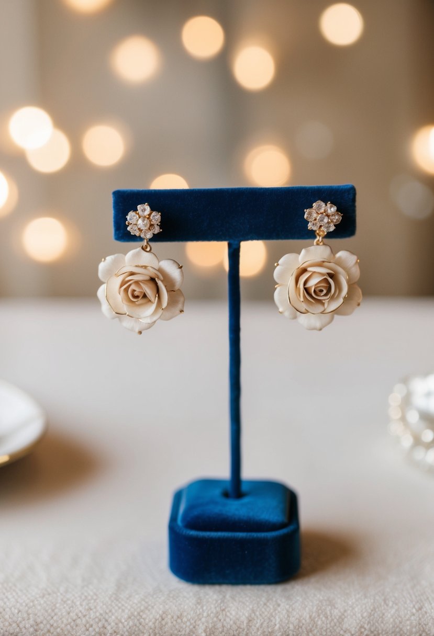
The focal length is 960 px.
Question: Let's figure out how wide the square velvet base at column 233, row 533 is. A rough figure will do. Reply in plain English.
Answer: Probably around 0.04 metres.

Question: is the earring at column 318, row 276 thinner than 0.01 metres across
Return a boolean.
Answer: False

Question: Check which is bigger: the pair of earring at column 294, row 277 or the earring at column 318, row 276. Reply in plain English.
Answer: I think the pair of earring.

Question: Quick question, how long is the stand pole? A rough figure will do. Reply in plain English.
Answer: 0.08 metres.

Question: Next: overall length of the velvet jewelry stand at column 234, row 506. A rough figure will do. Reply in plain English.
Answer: 0.12 metres.

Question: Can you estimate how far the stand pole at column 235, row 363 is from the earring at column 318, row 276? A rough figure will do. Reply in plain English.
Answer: It's about 0.04 metres.

